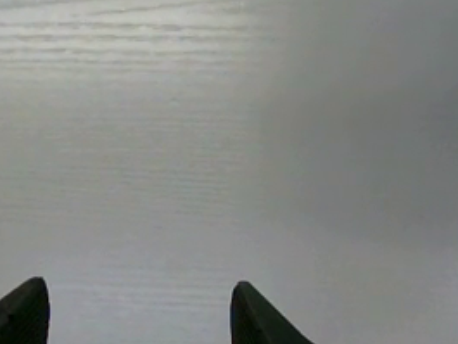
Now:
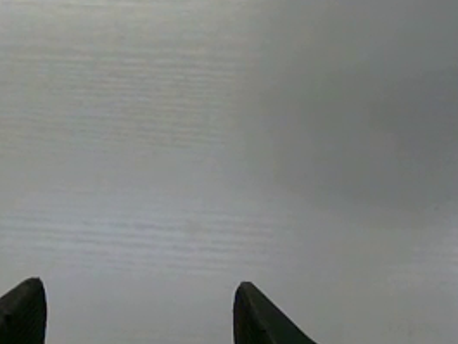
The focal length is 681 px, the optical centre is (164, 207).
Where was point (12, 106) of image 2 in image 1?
[7, 160]
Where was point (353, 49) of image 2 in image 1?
[306, 99]
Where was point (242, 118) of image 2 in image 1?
[212, 164]
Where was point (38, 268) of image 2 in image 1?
hidden
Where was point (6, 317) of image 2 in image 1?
on the gripper
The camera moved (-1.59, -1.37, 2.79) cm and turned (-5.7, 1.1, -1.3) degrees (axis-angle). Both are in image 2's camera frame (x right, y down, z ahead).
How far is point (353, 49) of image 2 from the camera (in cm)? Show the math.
In image 1: (306, 99)
Lens distortion: small
With the camera's turn undone = (306, 99) rotated by (5.7, -1.1, 1.3) degrees = (298, 32)
Shift in x = 298 − 353 = -55 px
Pixels from centre = 298 − 164 = 134 px
Depth = (focal length × move right − pixels from centre × move ahead) ÷ shift = (681 × (-1.59) − 134 × 2.79) ÷ (-55) = (-1082.79 − 373.86) ÷ (-55) = -1456.65 ÷ (-55) = 26.5 cm
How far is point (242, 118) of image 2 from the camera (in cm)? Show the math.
In image 1: (212, 164)
Lens distortion: small
With the camera's turn undone = (212, 164) rotated by (5.7, -1.1, 1.3) degrees = (201, 96)
Shift in x = 201 − 242 = -41 px
Pixels from centre = 201 − 164 = 37 px
Depth = (focal length × move right − pixels from centre × move ahead) ÷ shift = (681 × (-1.59) − 37 × 2.79) ÷ (-41) = (-1082.79 − 103.23) ÷ (-41) = -1186.02 ÷ (-41) = 28.9 cm
